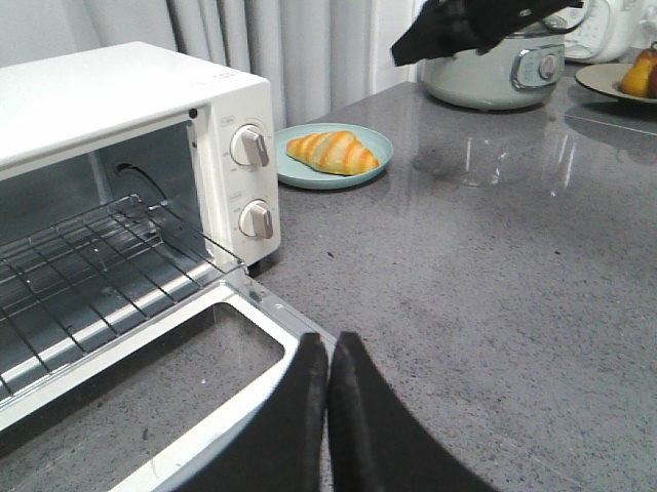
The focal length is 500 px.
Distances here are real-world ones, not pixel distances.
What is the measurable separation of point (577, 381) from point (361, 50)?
0.77 meters

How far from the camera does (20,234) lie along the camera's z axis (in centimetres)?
50.5

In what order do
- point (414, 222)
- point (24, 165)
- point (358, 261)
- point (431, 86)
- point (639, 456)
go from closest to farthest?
point (24, 165), point (639, 456), point (358, 261), point (414, 222), point (431, 86)

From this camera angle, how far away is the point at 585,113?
88.0 cm

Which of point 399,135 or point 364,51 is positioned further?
point 364,51

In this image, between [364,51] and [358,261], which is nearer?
[358,261]

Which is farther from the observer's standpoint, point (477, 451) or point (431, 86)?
point (431, 86)

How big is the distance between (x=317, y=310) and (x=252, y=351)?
75mm

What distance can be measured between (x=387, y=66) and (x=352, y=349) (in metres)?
1.02

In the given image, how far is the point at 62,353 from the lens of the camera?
1.283 feet

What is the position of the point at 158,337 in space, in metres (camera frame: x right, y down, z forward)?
(-0.152, 0.100, 0.454)

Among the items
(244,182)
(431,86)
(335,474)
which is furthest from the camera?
(431,86)

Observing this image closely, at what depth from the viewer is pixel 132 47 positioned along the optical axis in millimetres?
510

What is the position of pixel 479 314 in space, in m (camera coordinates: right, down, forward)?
(0.140, 0.082, 0.472)

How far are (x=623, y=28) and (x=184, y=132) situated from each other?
1.07m

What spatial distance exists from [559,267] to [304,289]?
10.43 inches

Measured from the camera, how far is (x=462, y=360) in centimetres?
42.5

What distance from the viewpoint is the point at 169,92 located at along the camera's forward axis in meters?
0.39

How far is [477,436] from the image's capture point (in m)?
0.37

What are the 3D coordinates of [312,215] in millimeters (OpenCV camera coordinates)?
(-20, -12, 625)

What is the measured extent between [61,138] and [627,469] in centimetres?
42.9

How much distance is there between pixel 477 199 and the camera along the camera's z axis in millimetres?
646

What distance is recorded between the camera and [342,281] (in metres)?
0.52
